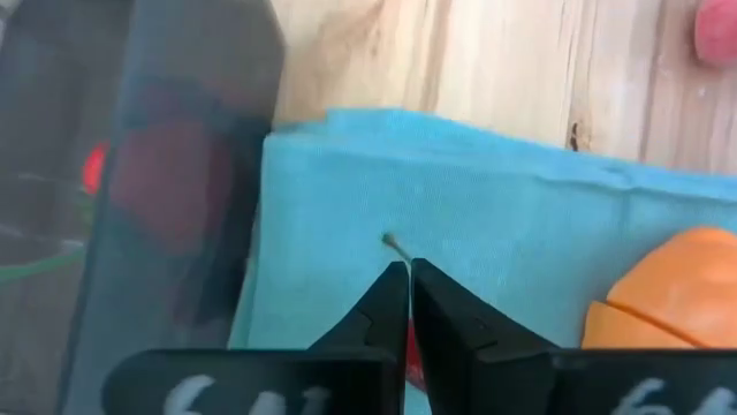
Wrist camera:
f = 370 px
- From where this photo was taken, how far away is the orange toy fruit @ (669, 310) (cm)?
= 9.7
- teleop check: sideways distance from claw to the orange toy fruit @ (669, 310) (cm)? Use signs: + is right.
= 6.8
